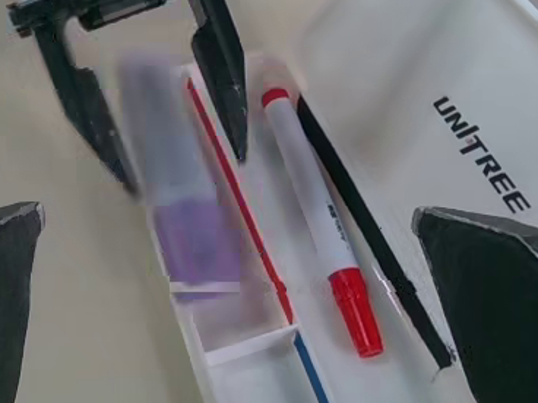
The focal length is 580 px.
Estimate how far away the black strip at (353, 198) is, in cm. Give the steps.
Physical span ≈ 12.7 cm
Edge pixels: (299, 101), (447, 365)
Span in pixels = √((447 - 299)² + (365 - 101)²) = 303 px
Depth = focal length · physical span / span in pixels = 580 · 12.7 / 303 = 24.3 cm
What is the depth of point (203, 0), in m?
0.223
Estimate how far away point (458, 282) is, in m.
0.090
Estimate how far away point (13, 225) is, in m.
0.087
